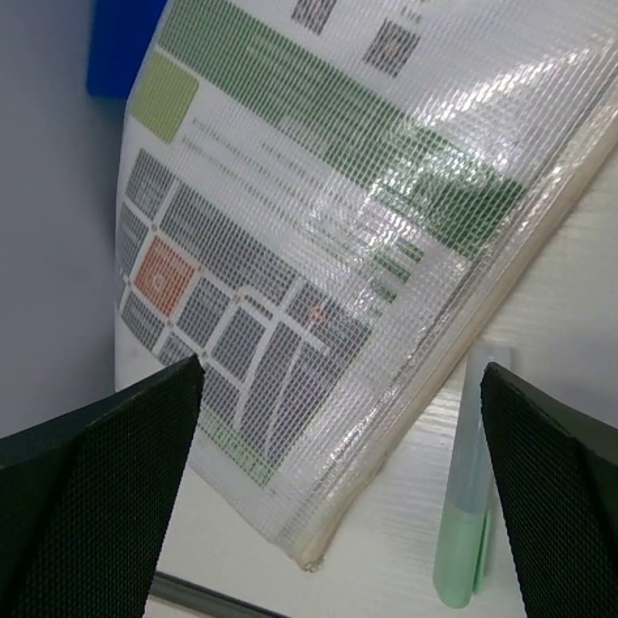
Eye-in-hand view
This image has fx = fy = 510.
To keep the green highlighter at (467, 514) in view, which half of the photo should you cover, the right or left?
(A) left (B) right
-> (A)
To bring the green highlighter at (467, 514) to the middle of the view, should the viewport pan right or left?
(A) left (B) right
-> (B)
